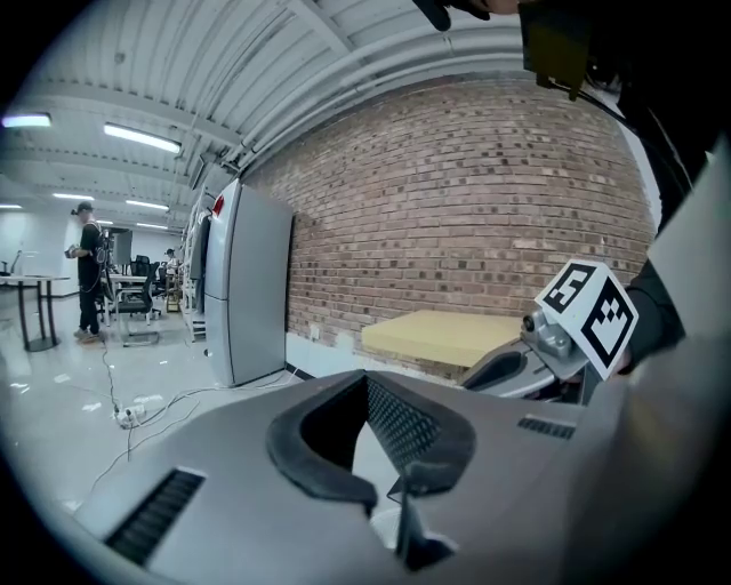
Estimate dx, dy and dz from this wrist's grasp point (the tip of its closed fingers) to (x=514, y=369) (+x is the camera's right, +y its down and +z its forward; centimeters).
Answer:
(14.2, 2.7, 2.1)

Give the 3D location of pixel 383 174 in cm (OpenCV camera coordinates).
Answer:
(13.0, -78.6, 104.8)

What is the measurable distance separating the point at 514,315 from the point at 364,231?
99.4 cm

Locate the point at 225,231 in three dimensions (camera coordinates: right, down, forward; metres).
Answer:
(-0.939, -0.394, 0.955)

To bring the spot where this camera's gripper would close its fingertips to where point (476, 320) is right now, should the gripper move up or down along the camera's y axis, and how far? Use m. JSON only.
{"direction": "down", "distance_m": 0.066}

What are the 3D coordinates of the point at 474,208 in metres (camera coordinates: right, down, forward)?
(0.587, -0.431, 0.779)

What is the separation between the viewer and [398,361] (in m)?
0.994

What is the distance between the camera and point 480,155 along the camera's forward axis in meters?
0.735

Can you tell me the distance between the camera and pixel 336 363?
122.9 centimetres

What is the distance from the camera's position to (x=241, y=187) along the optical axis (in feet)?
3.214

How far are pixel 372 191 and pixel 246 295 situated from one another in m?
1.171

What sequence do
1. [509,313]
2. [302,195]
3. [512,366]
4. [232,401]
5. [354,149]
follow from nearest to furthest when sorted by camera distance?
[512,366], [509,313], [232,401], [354,149], [302,195]

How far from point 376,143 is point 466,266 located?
1109 mm

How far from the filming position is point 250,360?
1162 millimetres

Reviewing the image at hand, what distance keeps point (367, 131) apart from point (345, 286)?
1269 mm

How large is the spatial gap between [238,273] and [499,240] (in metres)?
1.610

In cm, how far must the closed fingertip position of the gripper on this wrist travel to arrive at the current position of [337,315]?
114.2

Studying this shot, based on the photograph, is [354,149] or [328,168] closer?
[354,149]

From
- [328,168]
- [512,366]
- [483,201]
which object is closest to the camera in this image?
[512,366]

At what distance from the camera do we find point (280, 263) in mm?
1380

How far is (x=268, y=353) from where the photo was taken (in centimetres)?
132.1

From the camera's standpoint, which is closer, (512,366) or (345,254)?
(512,366)

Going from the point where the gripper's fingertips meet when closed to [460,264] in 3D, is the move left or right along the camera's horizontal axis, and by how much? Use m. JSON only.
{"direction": "right", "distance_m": 0.495}

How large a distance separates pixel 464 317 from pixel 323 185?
56.00 inches

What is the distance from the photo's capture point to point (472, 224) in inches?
31.09

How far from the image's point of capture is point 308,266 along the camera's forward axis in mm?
1385

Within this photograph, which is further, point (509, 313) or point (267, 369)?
point (267, 369)
